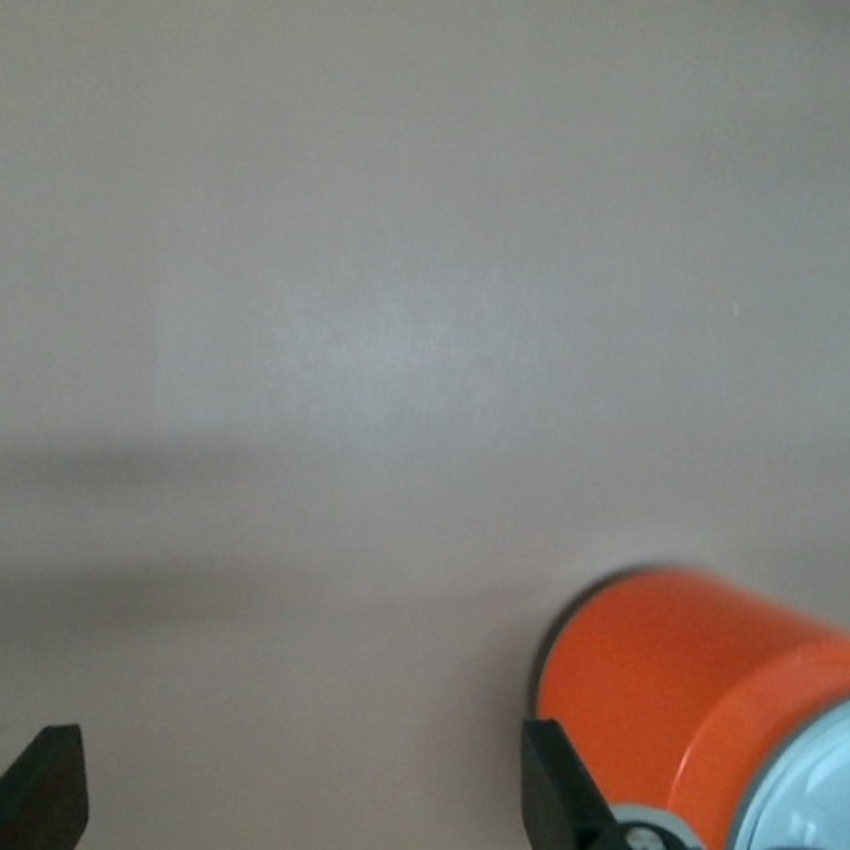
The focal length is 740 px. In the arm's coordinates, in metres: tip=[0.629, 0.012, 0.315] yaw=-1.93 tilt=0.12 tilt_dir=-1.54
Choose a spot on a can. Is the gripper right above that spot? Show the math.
Can: at (732, 716)
Where the gripper would land: (279, 521)
Offset right in the image: about 0.204 m
Offset up in the image: about -0.073 m
Image right, in the arm's axes = (cos(yaw), sin(yaw)) = (cos(-1.93), sin(-1.93)) = (-0.352, -0.936)
Image up, in the arm's axes = (-sin(yaw), cos(yaw)) = (0.936, -0.352)
Move = offset right * image right + offset up * image up = 0.204 * (-0.352, -0.936) + (-0.073) * (0.936, -0.352) = (-0.140, -0.165) m
New position = tip + move = (0.629, 0.012) + (-0.140, -0.165) = (0.489, -0.153) m
Distance to move = sqrt((-0.140)^2 + (-0.165)^2) = 0.216 m
Lined up (within 0.02 m)? 0.216 >= 0.02, so no
